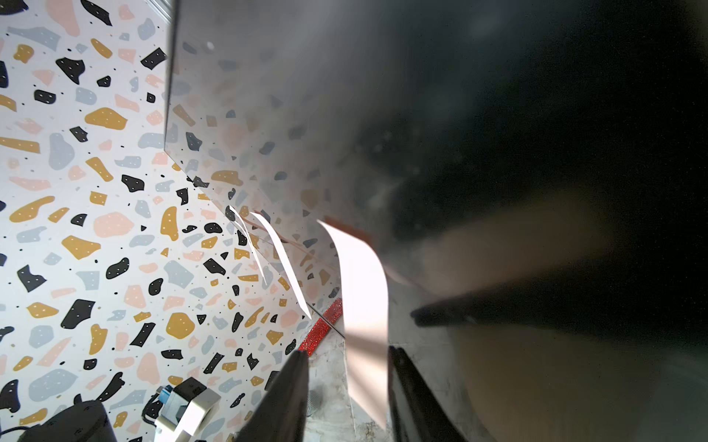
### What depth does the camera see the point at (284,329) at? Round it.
0.79 m

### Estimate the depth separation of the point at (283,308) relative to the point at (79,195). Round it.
0.29 m

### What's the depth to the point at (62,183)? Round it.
0.49 m

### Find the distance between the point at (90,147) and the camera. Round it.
0.51 m

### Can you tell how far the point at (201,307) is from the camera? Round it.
0.65 m

